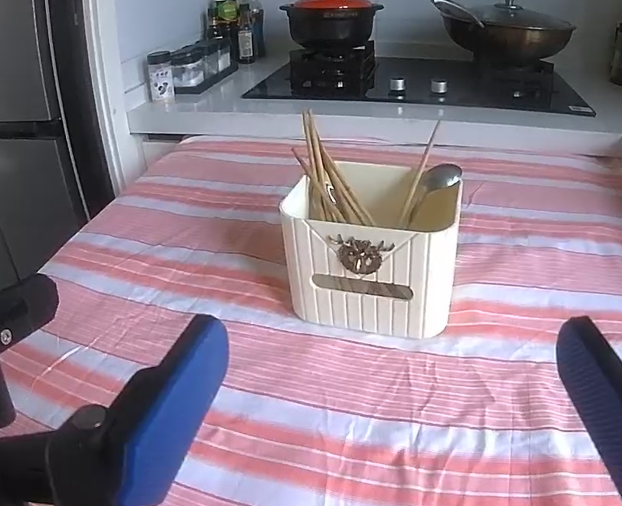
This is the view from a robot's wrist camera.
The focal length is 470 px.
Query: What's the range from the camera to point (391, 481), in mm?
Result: 325 mm
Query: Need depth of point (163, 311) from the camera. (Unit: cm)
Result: 50.4 cm
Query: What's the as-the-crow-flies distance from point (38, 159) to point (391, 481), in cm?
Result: 109.2 cm
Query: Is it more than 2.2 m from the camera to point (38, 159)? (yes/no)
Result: no
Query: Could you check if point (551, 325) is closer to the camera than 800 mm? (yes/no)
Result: yes
